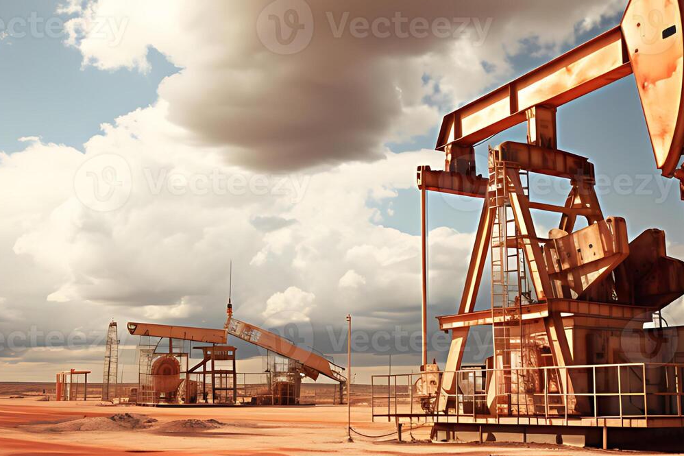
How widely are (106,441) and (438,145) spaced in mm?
12569

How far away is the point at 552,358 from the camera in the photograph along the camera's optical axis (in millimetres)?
17687

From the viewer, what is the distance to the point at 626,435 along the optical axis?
53.7 ft

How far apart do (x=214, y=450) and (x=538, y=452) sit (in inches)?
283

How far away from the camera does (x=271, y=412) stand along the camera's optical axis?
131ft

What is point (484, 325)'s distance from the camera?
63.1ft

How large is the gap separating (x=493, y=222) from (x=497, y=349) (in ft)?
10.5

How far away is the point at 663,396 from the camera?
1743 centimetres

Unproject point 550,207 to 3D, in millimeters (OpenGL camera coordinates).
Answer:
(5338, 530, -19918)

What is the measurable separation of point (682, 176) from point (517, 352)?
5600mm

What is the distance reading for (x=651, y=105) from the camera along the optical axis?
15.8 meters

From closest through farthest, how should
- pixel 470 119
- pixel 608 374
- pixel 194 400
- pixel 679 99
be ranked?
pixel 679 99, pixel 608 374, pixel 470 119, pixel 194 400

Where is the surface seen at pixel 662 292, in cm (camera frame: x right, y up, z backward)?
(761, -153, -1859)

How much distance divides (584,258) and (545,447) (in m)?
4.35

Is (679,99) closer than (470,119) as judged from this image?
Yes

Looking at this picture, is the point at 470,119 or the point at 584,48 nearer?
the point at 584,48

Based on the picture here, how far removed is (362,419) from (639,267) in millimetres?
15715

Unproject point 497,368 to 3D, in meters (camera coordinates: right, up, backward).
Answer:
(3.66, -3.30, -18.39)

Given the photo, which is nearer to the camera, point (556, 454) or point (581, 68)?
point (556, 454)

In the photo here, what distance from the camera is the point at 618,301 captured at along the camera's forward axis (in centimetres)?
1882

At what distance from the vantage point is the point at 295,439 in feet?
71.5

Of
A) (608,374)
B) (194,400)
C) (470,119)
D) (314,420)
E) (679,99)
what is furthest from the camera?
(194,400)

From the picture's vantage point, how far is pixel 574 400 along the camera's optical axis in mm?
17091
